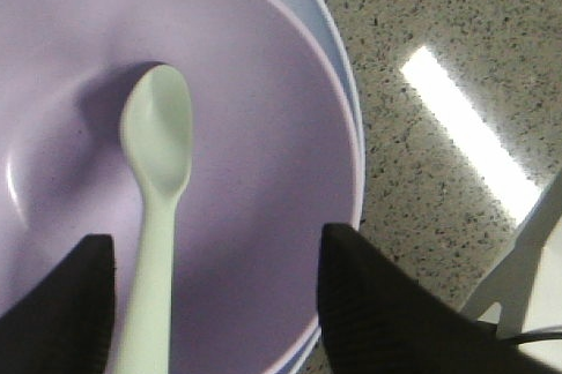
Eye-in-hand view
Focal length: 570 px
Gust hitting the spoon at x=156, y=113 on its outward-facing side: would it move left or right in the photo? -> right
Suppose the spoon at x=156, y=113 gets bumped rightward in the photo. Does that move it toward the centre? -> yes
